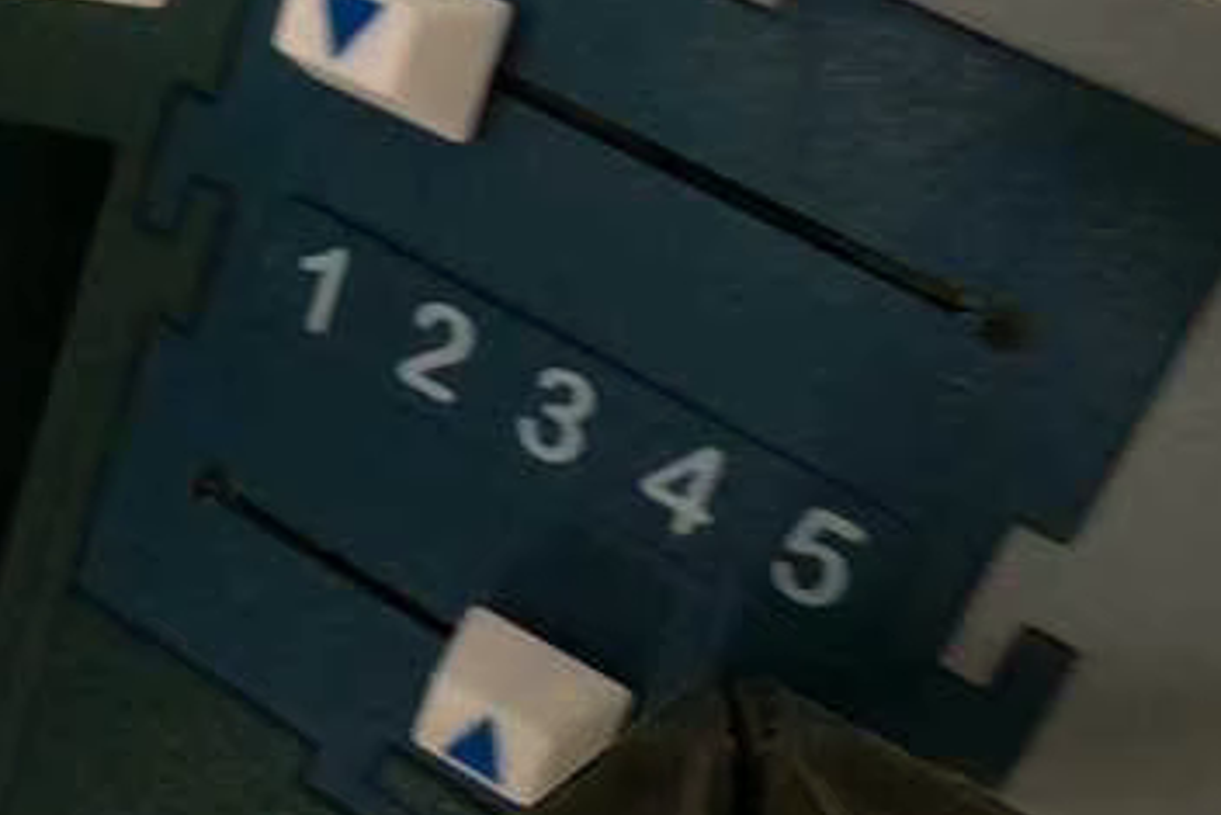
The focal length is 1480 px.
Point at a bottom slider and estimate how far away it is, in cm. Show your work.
Pixel: (522, 709)
Edge pixels: (480, 783), (555, 650)
Size in the image = √((555 - 480)² + (783 - 650)²) = 153 px
Real size ≈ 1.5 cm
Depth = focal length × real size / size in the image = 1480 × 1.5 / 153 = 14.5 cm
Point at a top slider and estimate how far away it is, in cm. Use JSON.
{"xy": [390, 39], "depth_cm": 13.3}
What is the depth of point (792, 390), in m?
0.14
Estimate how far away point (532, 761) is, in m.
0.14
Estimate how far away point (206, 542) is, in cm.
16.9
